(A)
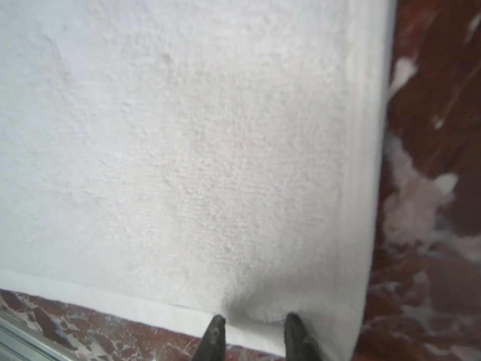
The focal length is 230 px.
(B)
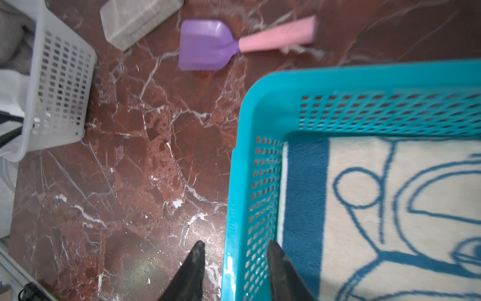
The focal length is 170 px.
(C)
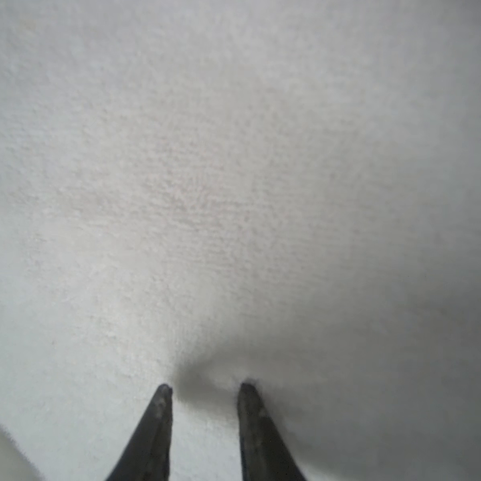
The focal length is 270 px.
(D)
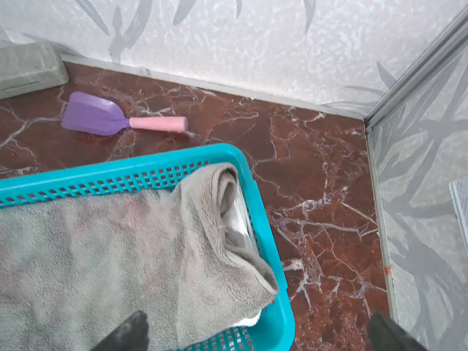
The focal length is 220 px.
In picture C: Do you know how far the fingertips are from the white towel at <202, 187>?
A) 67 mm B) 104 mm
A
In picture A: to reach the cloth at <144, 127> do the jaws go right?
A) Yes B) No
B
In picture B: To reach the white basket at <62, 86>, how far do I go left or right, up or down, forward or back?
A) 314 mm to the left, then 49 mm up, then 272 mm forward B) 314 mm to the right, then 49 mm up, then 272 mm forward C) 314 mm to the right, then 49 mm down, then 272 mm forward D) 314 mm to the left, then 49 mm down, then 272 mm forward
A
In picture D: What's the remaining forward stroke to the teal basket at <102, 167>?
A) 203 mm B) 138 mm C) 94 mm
A
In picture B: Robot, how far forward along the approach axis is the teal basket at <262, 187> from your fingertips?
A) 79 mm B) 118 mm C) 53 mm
A
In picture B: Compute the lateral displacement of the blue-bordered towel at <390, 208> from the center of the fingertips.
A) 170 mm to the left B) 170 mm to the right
B
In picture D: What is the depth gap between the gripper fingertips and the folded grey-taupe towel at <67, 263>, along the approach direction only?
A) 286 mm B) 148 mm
B
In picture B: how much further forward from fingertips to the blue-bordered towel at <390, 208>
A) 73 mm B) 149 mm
A
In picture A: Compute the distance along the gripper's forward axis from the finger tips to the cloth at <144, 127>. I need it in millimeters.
20 mm.
